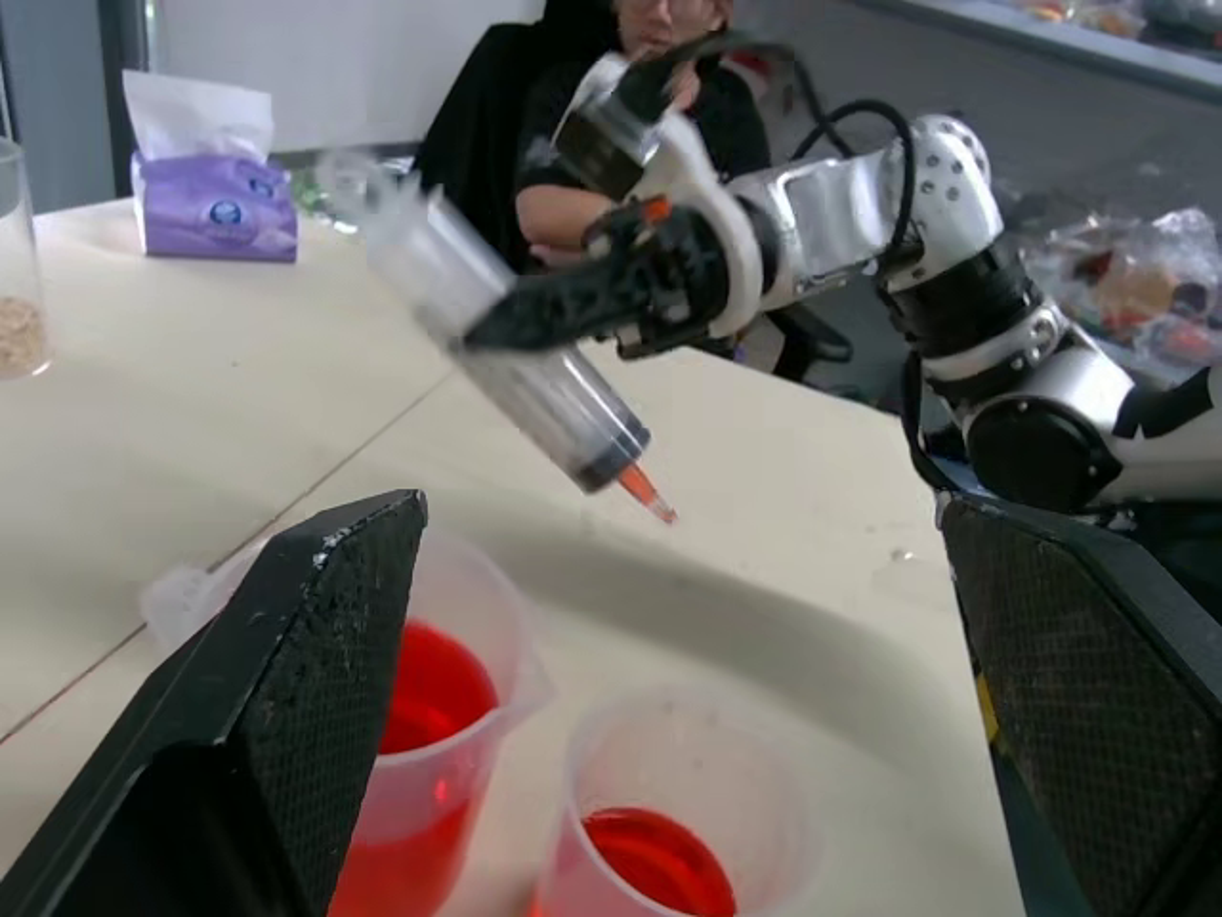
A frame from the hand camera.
Prompt: Which horizontal direction in the camera image points from the purple tissue pack at (201, 205) toward the syringe at (413, 256): left or right?
Response: right

Prompt: Does the purple tissue pack at (201, 205) miss out on being the less distant of it and the syringe at (413, 256) from the lens?
Response: yes

Prompt: Which of the purple tissue pack at (201, 205) or the syringe at (413, 256) would a right-to-left scan of the image pass over first?
Response: the syringe

